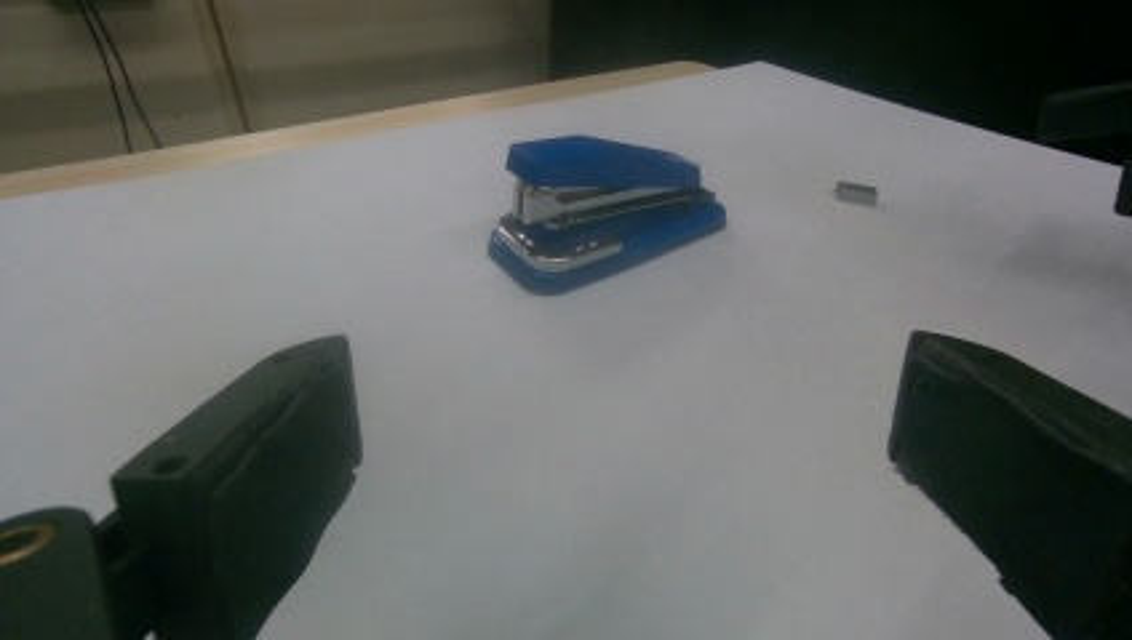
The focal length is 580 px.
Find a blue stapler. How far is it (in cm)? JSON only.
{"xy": [615, 204], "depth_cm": 29.2}
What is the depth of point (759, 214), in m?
0.349
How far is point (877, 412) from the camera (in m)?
0.224
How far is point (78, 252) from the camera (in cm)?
27.7
